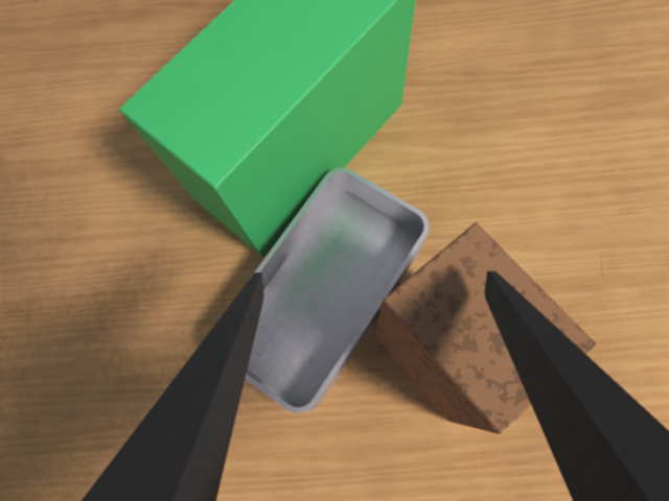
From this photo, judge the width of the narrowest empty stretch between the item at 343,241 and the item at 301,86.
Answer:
4 millimeters
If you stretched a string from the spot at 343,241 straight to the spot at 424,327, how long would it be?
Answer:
130 millimeters
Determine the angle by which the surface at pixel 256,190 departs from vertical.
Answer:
0 deg
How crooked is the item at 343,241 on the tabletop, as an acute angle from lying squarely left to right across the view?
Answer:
56 deg
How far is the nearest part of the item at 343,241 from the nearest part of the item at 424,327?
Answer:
5 millimeters
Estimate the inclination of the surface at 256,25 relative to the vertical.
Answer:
90 deg
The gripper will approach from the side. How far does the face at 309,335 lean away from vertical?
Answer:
90 deg
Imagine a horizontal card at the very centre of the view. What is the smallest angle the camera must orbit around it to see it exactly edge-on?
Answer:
73 deg
